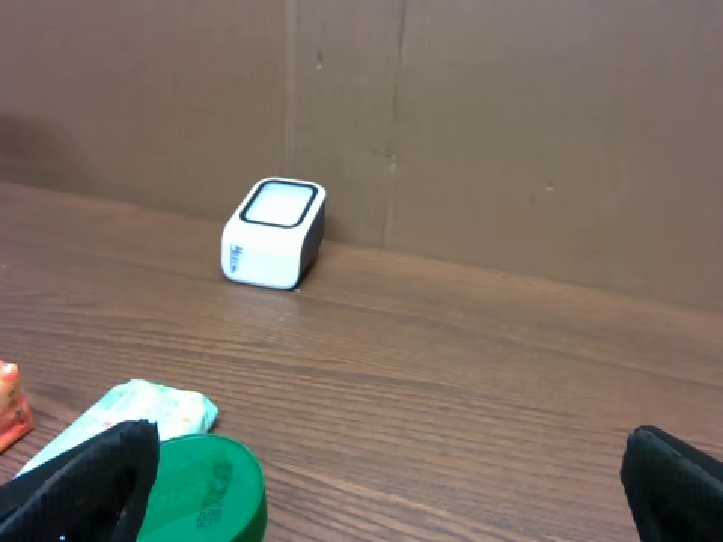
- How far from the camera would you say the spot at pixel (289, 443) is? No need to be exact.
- The depth is 0.34 m.
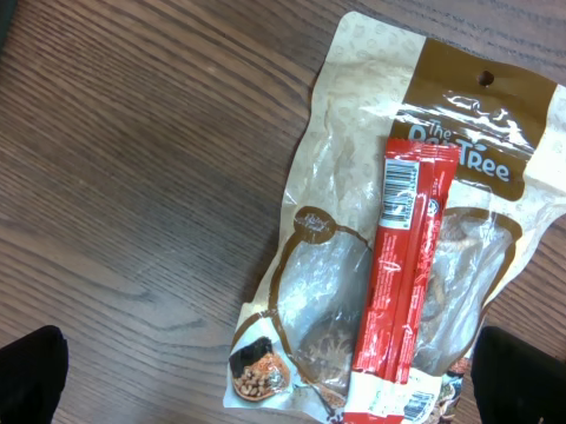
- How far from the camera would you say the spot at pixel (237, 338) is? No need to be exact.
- The depth is 0.22 m.
